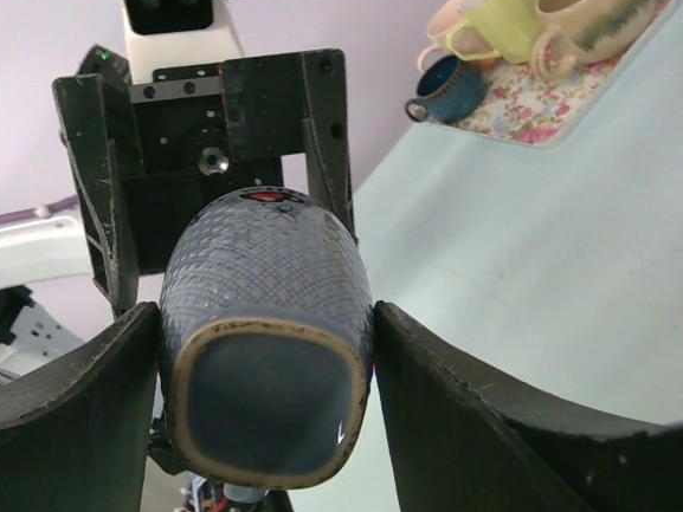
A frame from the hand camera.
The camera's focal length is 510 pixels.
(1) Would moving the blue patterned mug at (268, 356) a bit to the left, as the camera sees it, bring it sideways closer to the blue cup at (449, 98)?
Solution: No.
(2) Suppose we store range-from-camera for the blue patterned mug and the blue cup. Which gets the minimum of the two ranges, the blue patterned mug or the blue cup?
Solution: The blue patterned mug.
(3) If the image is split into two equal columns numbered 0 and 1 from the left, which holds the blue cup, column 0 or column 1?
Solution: Column 1.
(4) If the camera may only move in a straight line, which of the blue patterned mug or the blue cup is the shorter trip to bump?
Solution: The blue patterned mug.
